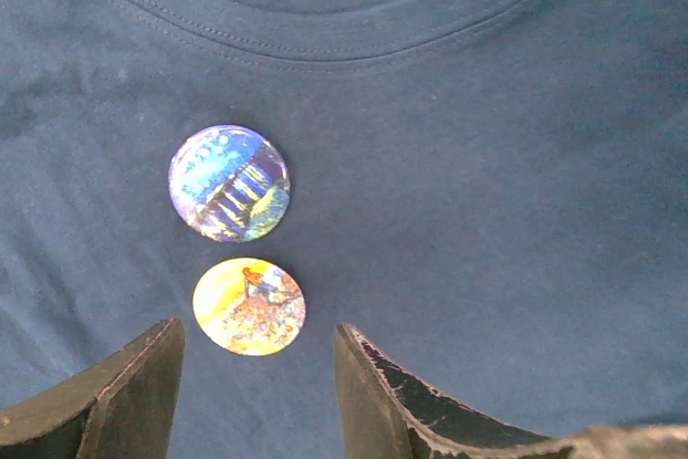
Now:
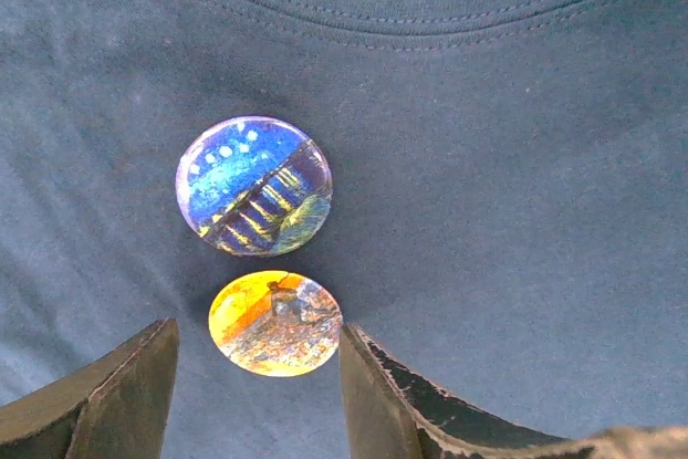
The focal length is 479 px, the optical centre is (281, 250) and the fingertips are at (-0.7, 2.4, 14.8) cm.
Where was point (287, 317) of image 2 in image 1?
[258, 298]
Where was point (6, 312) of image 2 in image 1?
[36, 294]
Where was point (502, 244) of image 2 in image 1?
[438, 228]
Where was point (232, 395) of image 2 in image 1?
[220, 374]
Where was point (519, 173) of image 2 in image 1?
[440, 165]
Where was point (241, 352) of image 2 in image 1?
[221, 331]
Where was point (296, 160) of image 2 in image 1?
[259, 158]
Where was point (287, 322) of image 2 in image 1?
[257, 303]
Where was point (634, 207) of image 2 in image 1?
[544, 190]
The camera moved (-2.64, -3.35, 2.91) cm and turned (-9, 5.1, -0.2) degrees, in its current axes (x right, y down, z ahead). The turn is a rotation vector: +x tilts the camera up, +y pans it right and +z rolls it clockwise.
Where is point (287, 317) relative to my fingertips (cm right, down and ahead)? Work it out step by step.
Match in image 1: (258, 298)
Lens distortion: small
Corrected for the turn = (258, 298) rotated by (9, -5.1, 0.2) degrees = (215, 222)
Disparity in y = 222 - 317 = -95 px
Pixels from centre = 222 - 250 = -28 px
Depth = (focal length × move down - pixels from centre × move ahead) / disparity = (479 × (-3.35) - (-28) × 2.91) / (-95) = (-1604.65 - (-81.48)) / (-95) = -1523.17 / (-95) = 16.0 cm
Right of the camera = (x - centre x) × depth / focal length = (287 - 281) × 16.0 / 479 = 0.2 cm
Down from the camera = (y - centre y) × depth / focal length = (317 - 250) × 16.0 / 479 = 2.2 cm
From the fingertips = (right, down, depth) - fingertips = (0.2, 2.2, 16.0) - (-0.7, 2.4, 14.8) = (0.9, -0.2, 1.2) cm
Between the fingers? maybe
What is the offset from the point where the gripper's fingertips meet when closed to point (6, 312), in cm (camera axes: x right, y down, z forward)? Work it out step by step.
Match in image 1: (36, 294)
Lens distortion: small
Corrected for the turn = (36, 294) rotated by (9, -5.1, 0.2) degrees = (-20, 218)
Disparity in y = 218 - 312 = -94 px
Pixels from centre = 218 - 250 = -32 px
Depth = (focal length × move down - pixels from centre × move ahead) / disparity = (479 × (-3.35) - (-32) × 2.91) / (-94) = (-1604.65 - (-93.12)) / (-94) = -1511.53 / (-94) = 16.1 cm
Right of the camera ≈ -9.4 cm
Down from the camera ≈ 2.1 cm
From the fingertips = (right, down, depth) - fingertips = (-9.4, 2.1, 16.1) - (-0.7, 2.4, 14.8) = (-8.7, -0.3, 1.3) cm
Between the fingers? no
